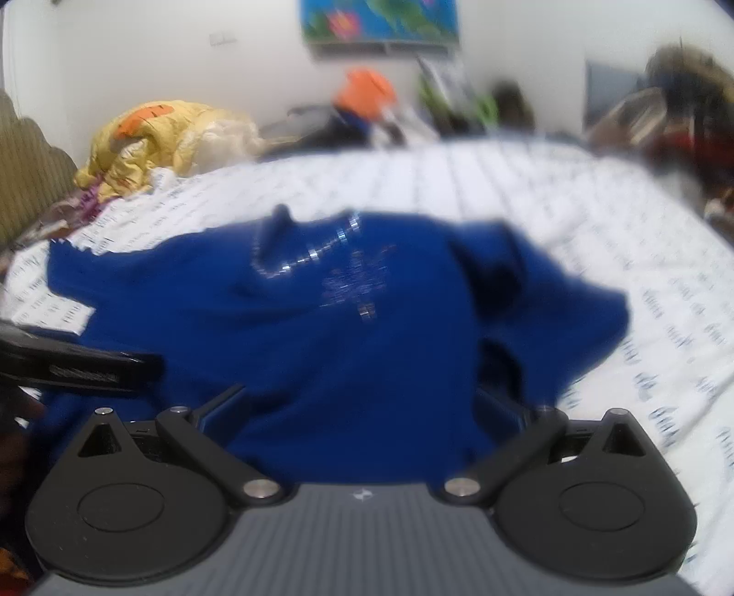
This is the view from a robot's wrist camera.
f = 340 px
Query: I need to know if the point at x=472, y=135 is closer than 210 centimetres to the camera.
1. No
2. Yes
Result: 2. Yes
